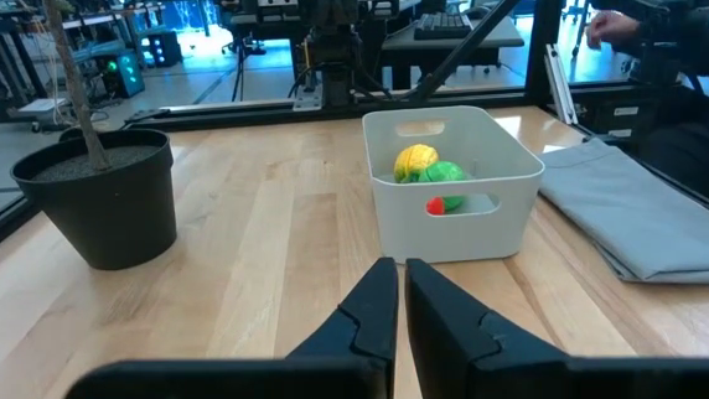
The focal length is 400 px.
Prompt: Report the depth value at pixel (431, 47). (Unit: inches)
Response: roughly 39.8 in

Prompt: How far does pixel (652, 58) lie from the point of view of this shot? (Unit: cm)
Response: roughly 71.6 cm

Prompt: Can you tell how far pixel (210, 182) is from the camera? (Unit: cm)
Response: roughly 51.8 cm

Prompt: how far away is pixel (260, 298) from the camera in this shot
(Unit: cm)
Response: roughly 31.9 cm

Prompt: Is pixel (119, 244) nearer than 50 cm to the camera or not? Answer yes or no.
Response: yes

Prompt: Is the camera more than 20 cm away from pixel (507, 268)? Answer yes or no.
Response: yes

